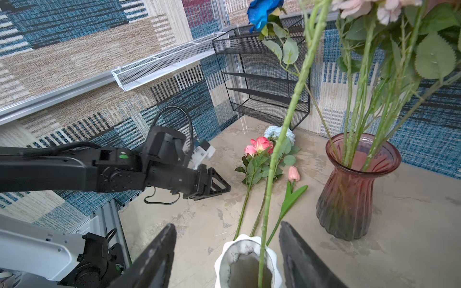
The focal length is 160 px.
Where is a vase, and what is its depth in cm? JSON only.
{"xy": [346, 197], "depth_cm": 31.5}
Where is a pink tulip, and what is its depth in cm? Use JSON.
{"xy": [293, 174], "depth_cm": 50.1}
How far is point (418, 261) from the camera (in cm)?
31.4
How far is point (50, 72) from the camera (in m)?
0.457
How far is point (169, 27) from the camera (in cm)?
60.7
